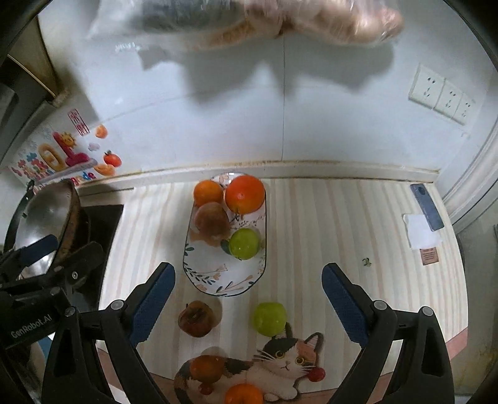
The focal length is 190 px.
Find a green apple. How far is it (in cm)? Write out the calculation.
Pixel: (244, 244)
Edge pixels: (236, 231), (254, 256)
Size in the image = sqrt((254 - 236)^2 + (256 - 231)^2) = 31 px
Physical size ≈ 5.4 cm
Depth = focal length * physical size / size in the image = 190 * 5.4 / 31 = 33.1 cm
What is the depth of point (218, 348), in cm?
27.8
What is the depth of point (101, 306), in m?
0.320
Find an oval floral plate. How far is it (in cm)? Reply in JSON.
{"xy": [224, 283], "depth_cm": 33.4}
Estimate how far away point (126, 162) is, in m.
0.431
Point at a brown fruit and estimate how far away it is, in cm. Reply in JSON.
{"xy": [212, 221], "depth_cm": 34.6}
